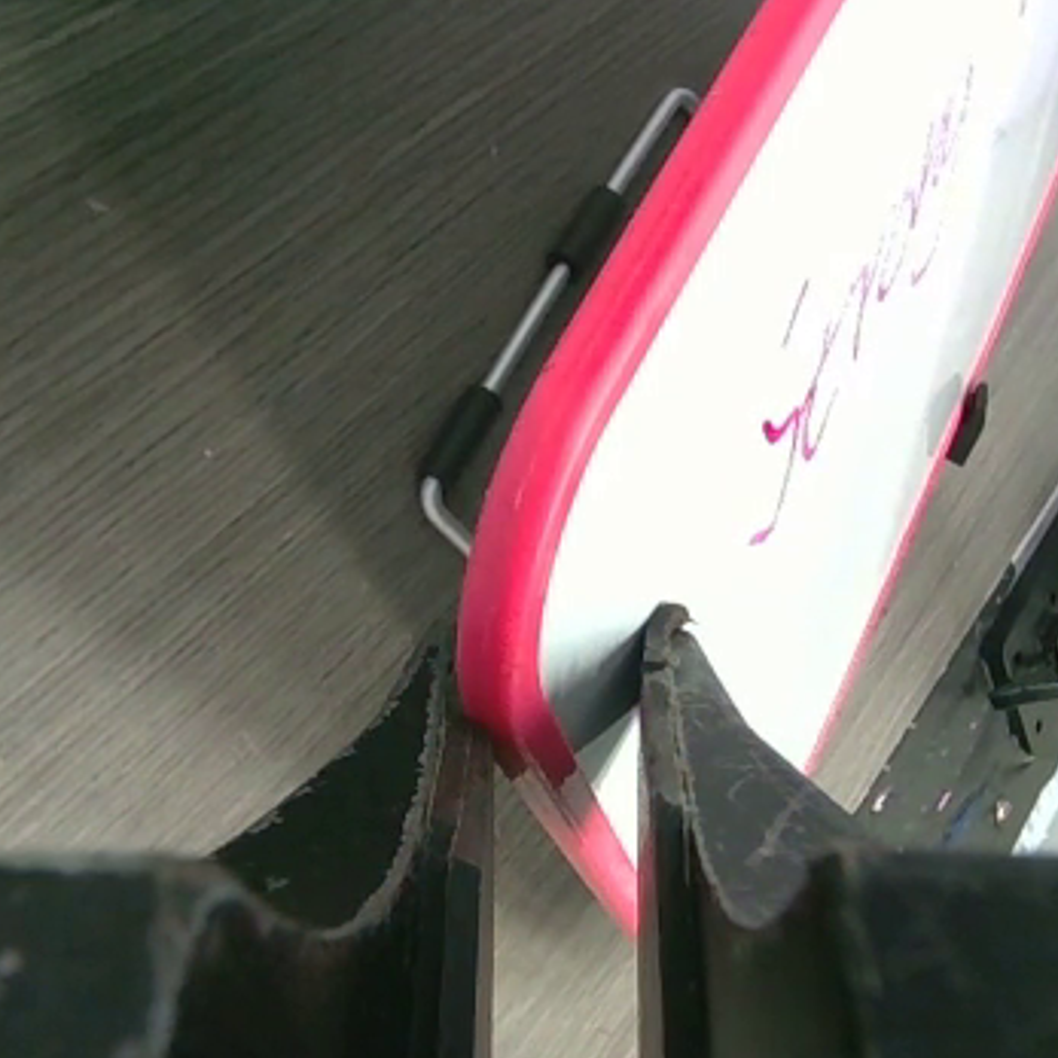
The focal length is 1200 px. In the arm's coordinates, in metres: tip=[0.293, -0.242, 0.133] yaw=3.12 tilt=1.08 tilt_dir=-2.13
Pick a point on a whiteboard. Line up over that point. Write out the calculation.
Whiteboard: at (724, 449)
Where the gripper would land: (142, 586)
Offset right in the image: about 0.012 m
Offset up in the image: about 0.025 m
Image right, in the arm's axes = (cos(yaw), sin(yaw)) = (cos(3.12), sin(3.12)) = (-1.000, 0.022)
Image up, in the arm's axes = (-sin(yaw), cos(yaw)) = (-0.022, -1.000)
Move = offset right * image right + offset up * image up = 0.012 * (-1.000, 0.022) + 0.025 * (-0.022, -1.000) = (-0.013, -0.025) m
Target = tip + move = (0.293, -0.242) + (-0.013, -0.025) = (0.280, -0.267) m
Length of the move = sqrt((-0.013)^2 + (-0.025)^2) = 0.028 m
Lined up before moving (within 0.02 m)? 0.028 >= 0.02, so no
